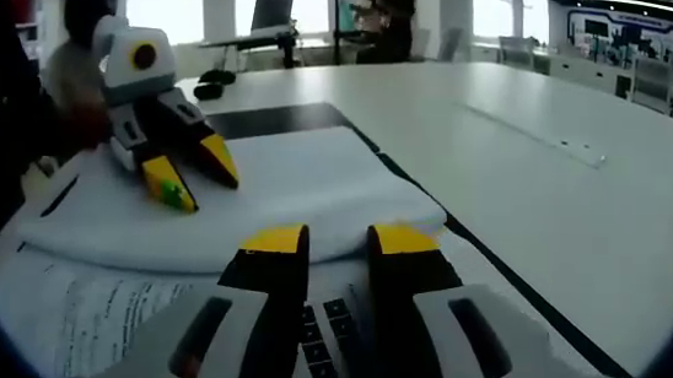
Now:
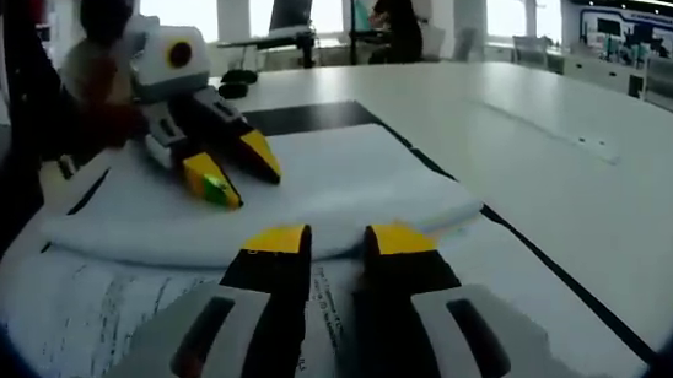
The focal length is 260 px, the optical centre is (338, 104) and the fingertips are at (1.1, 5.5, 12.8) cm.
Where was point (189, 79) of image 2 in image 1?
[154, 81]
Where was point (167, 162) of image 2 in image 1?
[130, 165]
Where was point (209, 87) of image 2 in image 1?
[175, 89]
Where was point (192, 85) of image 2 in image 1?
[157, 87]
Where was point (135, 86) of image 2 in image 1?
[103, 88]
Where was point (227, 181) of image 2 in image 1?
[184, 184]
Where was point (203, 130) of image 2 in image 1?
[165, 133]
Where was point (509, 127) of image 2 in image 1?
[489, 129]
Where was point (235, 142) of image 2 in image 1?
[195, 146]
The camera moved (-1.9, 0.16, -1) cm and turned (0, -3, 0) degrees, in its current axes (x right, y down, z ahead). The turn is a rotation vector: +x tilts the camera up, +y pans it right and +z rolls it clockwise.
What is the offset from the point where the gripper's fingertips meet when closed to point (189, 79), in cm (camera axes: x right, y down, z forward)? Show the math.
Match in image 1: (154, 81)
Lens distortion: too large to triangulate
Depth: about 21.8 cm
Right of the camera: about -14.2 cm
Down from the camera: about -2.4 cm
From the fingertips = (right, down, depth) - fingertips = (-14.2, -2.4, 21.8) - (1.1, 5.5, 12.8) = (-15.3, -7.9, 9.0) cm
Between the fingers? no
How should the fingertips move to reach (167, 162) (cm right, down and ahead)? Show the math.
Match in image 1: (130, 165)
Lens distortion: too large to triangulate
Depth: about 17.2 cm
Right of the camera: about -13.7 cm
Down from the camera: about 4.7 cm
From the fingertips = (right, down, depth) - fingertips = (-13.7, 4.7, 17.2) - (1.1, 5.5, 12.8) = (-14.8, -0.8, 4.4) cm
Between the fingers? no
